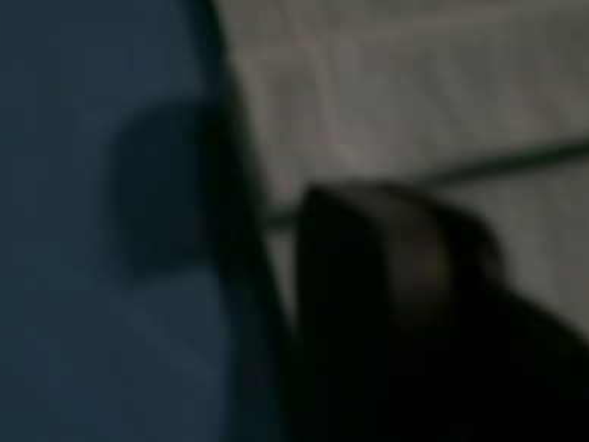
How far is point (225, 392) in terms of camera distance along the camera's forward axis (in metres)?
0.195

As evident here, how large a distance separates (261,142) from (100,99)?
0.041 metres

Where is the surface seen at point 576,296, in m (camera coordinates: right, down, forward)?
(0.068, 0.020, 0.222)

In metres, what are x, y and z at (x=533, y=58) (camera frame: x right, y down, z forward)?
(0.059, -0.040, 0.232)

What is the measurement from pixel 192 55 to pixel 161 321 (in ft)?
0.220

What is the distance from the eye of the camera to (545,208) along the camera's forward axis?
22.5 centimetres

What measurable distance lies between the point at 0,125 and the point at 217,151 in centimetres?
5.4

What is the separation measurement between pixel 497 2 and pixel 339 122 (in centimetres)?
5.4

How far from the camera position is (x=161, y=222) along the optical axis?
0.200 metres

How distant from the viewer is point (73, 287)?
0.628 feet

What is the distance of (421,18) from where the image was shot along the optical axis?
227 millimetres

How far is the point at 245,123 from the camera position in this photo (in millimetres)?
208

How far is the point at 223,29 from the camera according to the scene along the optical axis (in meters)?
0.213

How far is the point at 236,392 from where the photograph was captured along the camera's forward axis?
0.195 metres

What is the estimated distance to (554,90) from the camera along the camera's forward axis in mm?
232

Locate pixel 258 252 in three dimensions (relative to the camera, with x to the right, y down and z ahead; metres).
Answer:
(-0.010, 0.008, 0.204)
